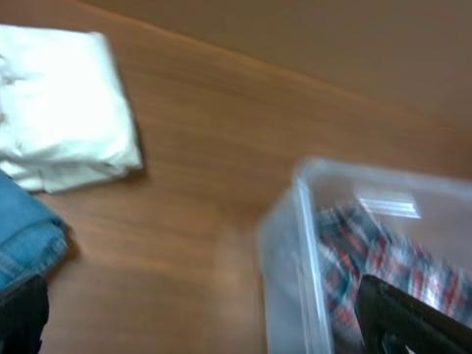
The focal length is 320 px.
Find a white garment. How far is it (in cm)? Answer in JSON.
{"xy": [56, 138], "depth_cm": 31.7}
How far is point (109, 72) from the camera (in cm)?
38.9
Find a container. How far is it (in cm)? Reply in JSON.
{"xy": [451, 214], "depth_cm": 41.1}
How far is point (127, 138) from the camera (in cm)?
35.5
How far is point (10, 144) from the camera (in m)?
0.310
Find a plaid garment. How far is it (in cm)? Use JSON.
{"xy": [362, 250], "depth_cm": 34.6}
